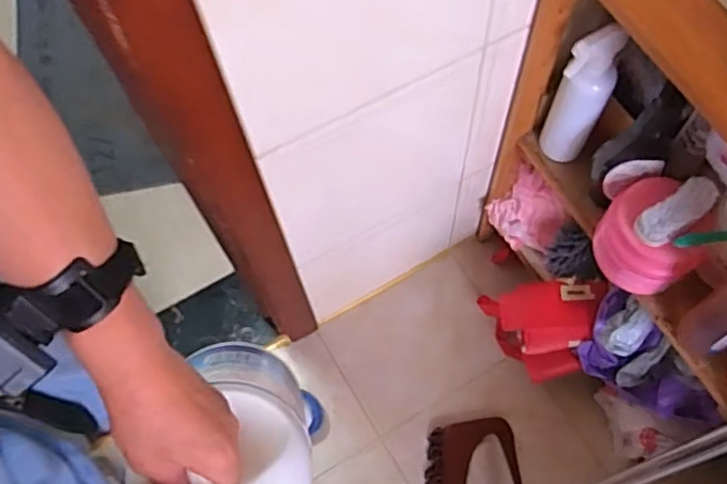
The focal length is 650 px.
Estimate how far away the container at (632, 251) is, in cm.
83.0
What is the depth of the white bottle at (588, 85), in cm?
82.2
